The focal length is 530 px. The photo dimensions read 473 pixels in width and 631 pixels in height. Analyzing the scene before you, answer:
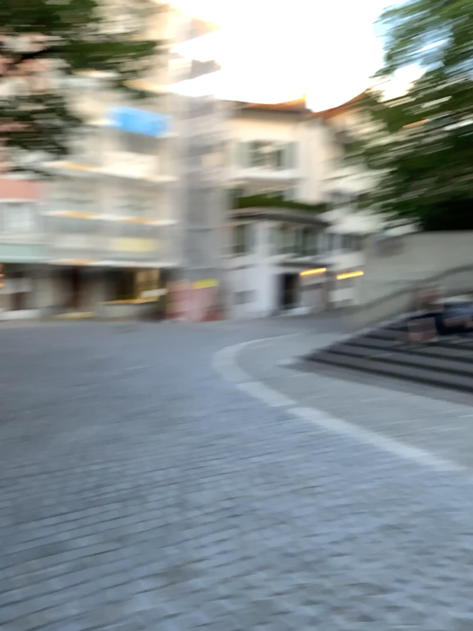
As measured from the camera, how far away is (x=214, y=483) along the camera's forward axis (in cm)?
402

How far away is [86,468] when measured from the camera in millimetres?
4242

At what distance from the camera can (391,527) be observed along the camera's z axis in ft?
11.1

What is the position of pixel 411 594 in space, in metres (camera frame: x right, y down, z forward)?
(0.87, 1.41, 2.61)

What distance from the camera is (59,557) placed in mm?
2832

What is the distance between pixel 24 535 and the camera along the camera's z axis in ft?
10.1

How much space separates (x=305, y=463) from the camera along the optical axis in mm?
4555

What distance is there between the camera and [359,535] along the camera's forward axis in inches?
128

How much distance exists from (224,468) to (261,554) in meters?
1.43

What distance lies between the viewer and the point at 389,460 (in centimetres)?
477

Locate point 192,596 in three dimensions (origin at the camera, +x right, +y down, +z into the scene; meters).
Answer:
(-0.20, 1.36, 2.49)

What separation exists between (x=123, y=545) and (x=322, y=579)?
1.12m

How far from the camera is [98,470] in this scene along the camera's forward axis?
13.8ft

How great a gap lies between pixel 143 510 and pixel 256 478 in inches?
40.4

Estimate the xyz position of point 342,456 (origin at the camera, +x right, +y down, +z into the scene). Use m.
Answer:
(0.97, 1.34, 4.81)
